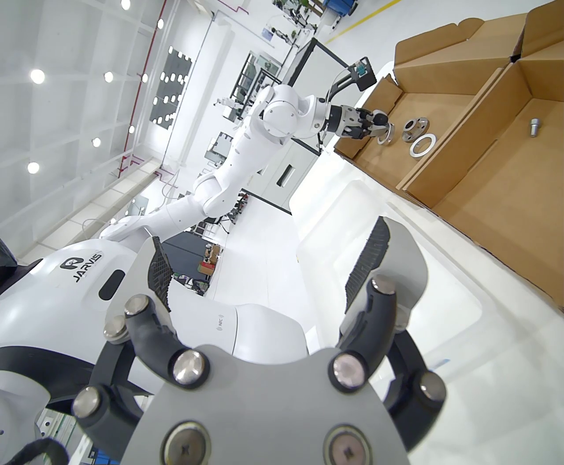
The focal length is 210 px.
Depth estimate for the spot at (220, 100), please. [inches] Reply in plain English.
The z-distance from the camera to the spot at (220, 100) is 212.7 inches.
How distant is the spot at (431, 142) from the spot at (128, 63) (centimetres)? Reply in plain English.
The vector from the spot at (128, 63) to the spot at (431, 142) has a length of 660.4 centimetres.
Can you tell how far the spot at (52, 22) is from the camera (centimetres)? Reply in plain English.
The spot at (52, 22) is at a depth of 287.3 centimetres.
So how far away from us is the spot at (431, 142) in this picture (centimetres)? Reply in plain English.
The spot at (431, 142) has a depth from the camera of 36.8 centimetres.
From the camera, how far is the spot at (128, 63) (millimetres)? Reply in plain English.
In this image, the depth of the spot at (128, 63) is roughly 4645 millimetres.
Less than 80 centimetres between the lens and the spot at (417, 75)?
Yes.
